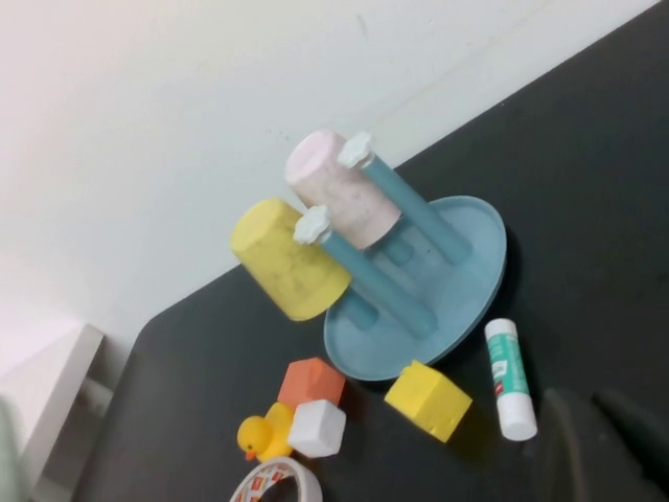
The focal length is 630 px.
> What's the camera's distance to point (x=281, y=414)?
About 43.6 cm.
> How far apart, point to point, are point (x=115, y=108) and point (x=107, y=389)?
About 37.1 cm.
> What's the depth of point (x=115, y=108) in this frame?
About 55.1 cm.
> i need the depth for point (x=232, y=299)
About 63.8 cm.
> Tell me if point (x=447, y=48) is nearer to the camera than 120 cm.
Yes.
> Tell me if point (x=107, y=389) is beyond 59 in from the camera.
No.
